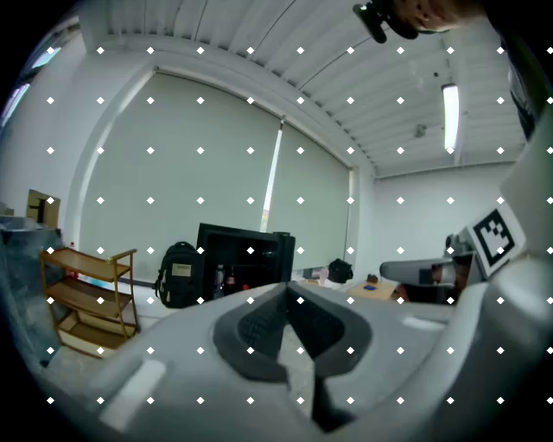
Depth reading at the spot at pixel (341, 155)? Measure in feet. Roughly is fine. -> 8 feet
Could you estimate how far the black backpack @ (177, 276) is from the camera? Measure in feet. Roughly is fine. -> 3 feet
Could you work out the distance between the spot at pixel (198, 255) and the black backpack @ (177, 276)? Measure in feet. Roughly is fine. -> 2 feet
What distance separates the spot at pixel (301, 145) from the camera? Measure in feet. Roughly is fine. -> 6 feet
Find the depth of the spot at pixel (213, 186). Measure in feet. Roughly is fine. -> 4 feet
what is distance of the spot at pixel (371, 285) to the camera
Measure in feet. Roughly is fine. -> 6 feet
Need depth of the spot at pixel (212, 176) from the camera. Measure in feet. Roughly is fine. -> 4 feet
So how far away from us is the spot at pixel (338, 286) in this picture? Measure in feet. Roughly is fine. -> 6 feet
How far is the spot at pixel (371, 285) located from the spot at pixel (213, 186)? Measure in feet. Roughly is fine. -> 8 feet
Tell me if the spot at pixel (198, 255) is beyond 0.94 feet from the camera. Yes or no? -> yes
